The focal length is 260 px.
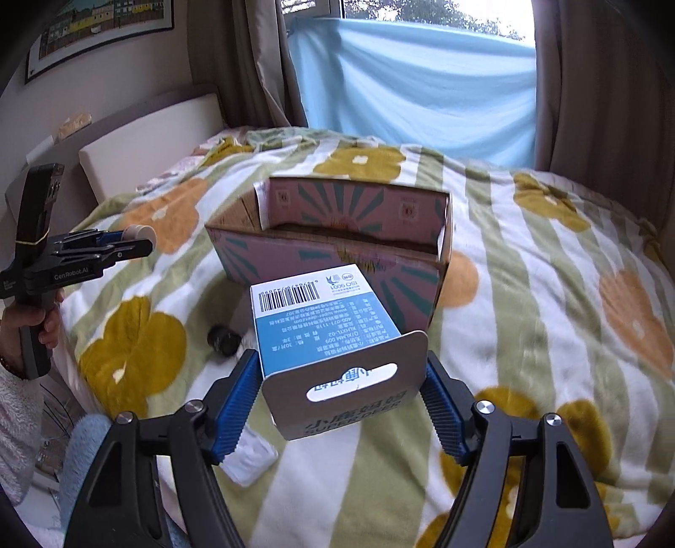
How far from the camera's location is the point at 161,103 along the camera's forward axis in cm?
65.9

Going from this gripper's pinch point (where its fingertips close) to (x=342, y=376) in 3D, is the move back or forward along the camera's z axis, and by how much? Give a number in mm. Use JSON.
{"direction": "back", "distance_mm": 35}

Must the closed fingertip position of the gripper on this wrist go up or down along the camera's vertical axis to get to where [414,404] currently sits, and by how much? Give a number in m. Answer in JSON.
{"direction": "down", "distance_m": 0.080}

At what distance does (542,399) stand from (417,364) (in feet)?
0.72

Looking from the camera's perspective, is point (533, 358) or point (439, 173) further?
point (439, 173)

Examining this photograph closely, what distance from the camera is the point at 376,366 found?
0.294ft

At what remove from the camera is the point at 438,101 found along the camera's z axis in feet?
2.65

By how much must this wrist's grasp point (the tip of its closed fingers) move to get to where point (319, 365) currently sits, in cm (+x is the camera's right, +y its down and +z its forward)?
(-0.7, -1.0, -4.3)

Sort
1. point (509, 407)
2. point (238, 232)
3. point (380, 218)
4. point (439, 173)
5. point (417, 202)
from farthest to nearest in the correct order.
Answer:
point (439, 173)
point (380, 218)
point (417, 202)
point (238, 232)
point (509, 407)

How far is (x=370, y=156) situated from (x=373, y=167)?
0.256 feet

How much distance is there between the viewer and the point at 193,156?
0.75 metres

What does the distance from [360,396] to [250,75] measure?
1296 mm

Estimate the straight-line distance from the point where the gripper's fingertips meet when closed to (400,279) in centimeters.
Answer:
14.4

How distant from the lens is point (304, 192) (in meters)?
0.42

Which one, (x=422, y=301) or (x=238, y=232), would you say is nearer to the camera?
(x=422, y=301)

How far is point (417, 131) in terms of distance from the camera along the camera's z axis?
944mm

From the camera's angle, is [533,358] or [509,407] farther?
[533,358]

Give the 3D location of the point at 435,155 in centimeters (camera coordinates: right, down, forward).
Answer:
(30.3, -41.1, 68.6)

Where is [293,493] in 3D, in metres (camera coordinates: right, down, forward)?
(-0.040, 0.187, 0.178)

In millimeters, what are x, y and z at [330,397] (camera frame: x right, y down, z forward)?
(-2, 40, 89)

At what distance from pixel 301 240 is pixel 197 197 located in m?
0.43

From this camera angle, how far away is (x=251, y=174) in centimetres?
59.2

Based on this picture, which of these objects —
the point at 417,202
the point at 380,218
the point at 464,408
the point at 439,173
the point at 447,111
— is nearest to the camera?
the point at 464,408

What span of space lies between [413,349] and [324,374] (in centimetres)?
3.3

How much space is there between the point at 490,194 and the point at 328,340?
657 mm

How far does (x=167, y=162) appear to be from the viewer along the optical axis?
2.366ft

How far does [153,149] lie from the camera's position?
658 millimetres
